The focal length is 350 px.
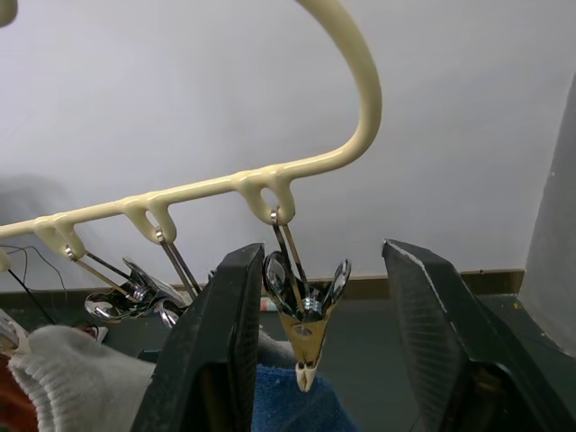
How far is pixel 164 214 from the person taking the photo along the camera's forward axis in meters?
0.15

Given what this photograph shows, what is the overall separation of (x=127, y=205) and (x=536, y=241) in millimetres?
1023

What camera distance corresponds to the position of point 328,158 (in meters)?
0.12

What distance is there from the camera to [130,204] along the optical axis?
14.7 centimetres

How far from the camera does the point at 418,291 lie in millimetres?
79

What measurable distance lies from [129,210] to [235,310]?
10.0cm

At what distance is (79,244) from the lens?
160 millimetres

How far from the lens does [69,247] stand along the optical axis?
0.16 meters

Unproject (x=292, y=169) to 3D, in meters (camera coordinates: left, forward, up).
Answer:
(-0.001, 0.127, 0.016)

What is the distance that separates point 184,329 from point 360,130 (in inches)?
3.16

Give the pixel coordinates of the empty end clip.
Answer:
(306, 337)

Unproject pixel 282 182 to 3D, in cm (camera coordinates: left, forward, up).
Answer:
(0.2, 12.8, 1.1)

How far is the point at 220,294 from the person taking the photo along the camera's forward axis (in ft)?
0.24

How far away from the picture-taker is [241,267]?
0.266ft
